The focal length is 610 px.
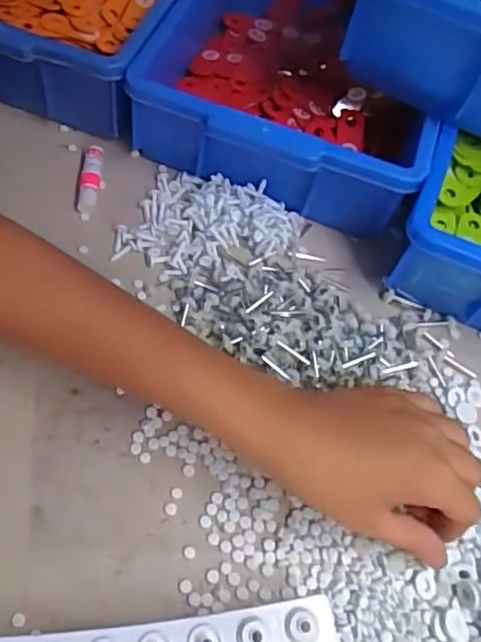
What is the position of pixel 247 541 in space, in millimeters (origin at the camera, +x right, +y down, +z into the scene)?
(3, 140, 416)

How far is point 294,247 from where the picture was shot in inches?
20.64

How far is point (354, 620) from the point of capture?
0.402 meters

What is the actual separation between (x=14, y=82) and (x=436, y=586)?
19.69 inches

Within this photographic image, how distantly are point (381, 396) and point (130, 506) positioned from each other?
178 mm

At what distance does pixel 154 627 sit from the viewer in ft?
1.162

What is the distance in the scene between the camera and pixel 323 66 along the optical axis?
60.8cm

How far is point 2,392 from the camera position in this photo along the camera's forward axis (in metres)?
0.427

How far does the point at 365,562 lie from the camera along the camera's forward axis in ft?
1.367

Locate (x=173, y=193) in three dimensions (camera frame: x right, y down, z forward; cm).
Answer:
(-5.9, -11.4, 52.8)

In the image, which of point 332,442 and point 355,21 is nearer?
point 332,442

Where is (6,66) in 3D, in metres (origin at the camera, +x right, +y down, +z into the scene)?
(-0.198, -0.216, 0.482)

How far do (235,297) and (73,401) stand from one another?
0.149m

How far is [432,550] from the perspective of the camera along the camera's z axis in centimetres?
39.8

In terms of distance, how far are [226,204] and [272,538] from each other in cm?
26.2

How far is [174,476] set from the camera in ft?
1.394

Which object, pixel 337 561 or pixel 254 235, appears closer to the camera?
pixel 337 561

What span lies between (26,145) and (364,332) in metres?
0.347

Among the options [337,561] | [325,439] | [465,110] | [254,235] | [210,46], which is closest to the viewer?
[325,439]

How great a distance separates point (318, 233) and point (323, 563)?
0.262 meters

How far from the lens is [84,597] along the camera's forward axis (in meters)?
0.385

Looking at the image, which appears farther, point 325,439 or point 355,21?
point 355,21

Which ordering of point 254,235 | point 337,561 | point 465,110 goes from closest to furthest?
1. point 337,561
2. point 465,110
3. point 254,235
